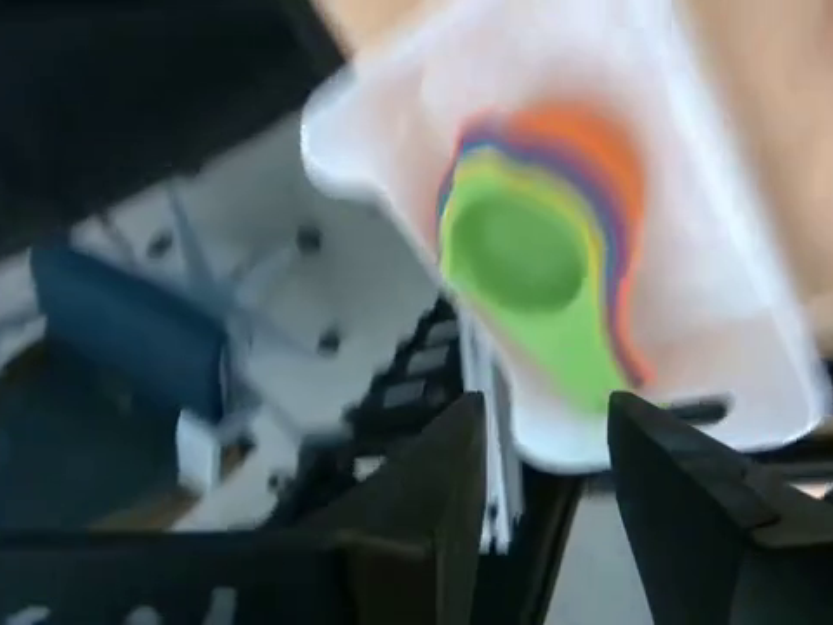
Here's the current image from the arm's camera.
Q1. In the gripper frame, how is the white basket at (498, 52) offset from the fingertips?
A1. Left 0.5 inches; up 3.0 inches; forward 6.6 inches.

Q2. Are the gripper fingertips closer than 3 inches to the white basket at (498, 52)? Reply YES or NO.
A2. NO.

